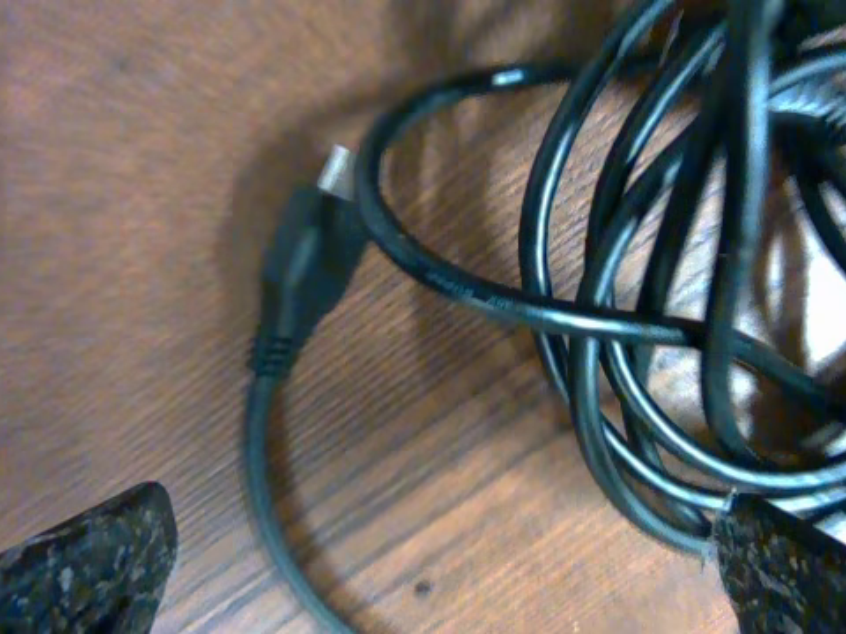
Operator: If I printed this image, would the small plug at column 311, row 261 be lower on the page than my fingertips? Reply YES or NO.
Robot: NO.
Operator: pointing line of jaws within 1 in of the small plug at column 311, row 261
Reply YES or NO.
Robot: NO.
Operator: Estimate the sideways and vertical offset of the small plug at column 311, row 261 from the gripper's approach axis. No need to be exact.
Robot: 1 in left, 1 in up.
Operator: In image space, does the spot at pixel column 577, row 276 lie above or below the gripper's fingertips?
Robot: Above.
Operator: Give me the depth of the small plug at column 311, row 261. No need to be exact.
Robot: ~5 in.
